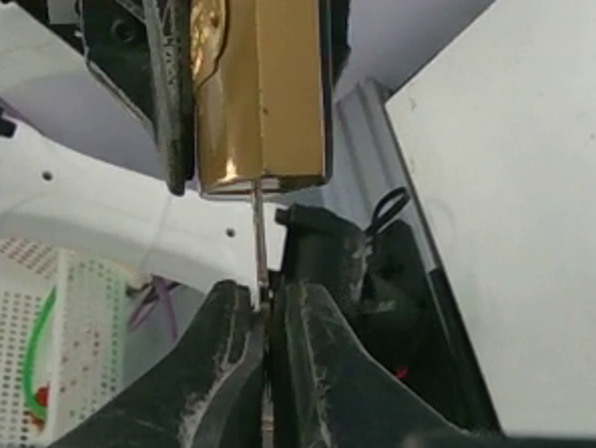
From the lens, pixel 494,254 is about 647 mm away.
From the lens, pixel 69,230 is about 535 mm away.
From the lens, pixel 500,191 is about 668 mm away.
From the lens, pixel 370,189 is about 785 mm away.
From the lens, pixel 205,370 is about 99 mm away.
From the lens, pixel 191,147 is about 160 mm away.
